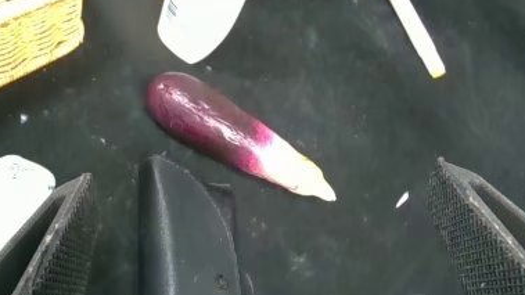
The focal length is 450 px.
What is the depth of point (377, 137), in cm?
42.2
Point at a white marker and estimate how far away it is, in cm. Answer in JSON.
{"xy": [419, 35], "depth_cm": 49.1}
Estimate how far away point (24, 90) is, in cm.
32.8
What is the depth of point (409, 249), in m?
0.382
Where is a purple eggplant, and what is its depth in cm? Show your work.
Pixel: (194, 111)
Edges: (149, 84), (329, 200)
Size in the image = √((329 − 149)² + (200 − 84)²) = 214 px
Real size ≈ 17.1 cm
Distance = focal length × real size / size in the image = 450 × 17.1 / 214 = 36.0 cm
